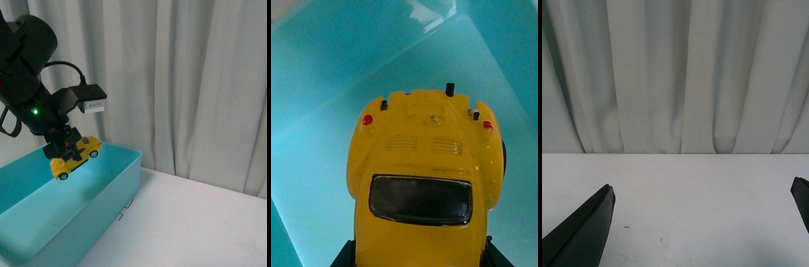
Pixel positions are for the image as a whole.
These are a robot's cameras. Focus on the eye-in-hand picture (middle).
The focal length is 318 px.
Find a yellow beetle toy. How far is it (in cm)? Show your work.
Pixel: (423, 221)
Edges: (355, 203), (486, 221)
Apparent size = √((486 − 355)² + (221 − 203)²) = 132 px
Physical size ≈ 3.5 cm
Depth = focal length × physical size ÷ apparent size = 318 × 3.5 ÷ 132 = 8.4 cm
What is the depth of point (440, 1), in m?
0.221
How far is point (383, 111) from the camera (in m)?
0.092
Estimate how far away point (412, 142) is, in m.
0.084
